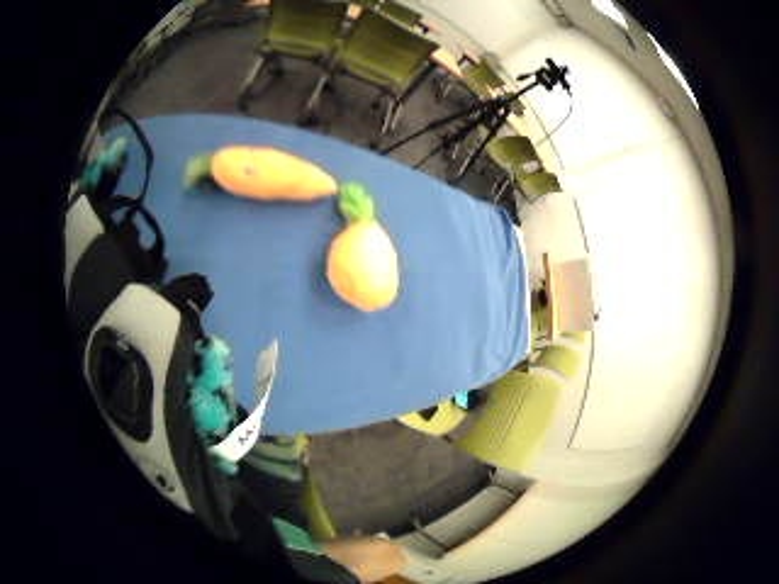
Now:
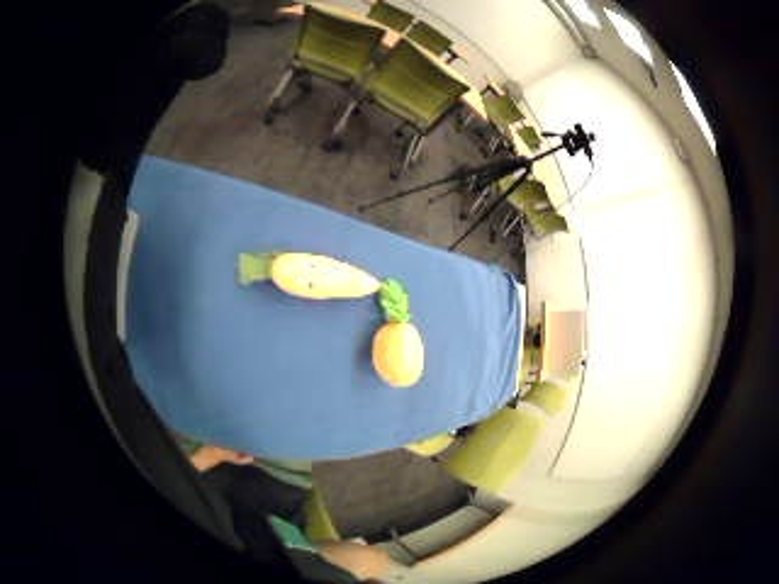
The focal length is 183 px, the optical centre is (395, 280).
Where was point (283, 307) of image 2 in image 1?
[223, 212]
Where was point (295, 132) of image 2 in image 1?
[271, 115]
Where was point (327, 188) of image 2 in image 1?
hidden
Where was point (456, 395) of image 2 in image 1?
[459, 341]
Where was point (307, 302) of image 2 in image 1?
[254, 204]
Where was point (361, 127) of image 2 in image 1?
[336, 103]
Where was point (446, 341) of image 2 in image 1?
[436, 268]
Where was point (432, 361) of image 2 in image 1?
[416, 286]
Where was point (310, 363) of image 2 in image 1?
[249, 279]
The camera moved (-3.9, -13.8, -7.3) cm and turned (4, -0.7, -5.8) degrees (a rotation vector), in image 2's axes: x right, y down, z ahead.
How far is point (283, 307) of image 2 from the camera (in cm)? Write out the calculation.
In image 1: (223, 212)
Lens distortion: too large to triangulate
Depth ≈ 24.8 cm
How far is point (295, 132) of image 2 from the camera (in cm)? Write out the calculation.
In image 1: (271, 115)
Lens distortion: too large to triangulate
Depth ≈ 96.0 cm
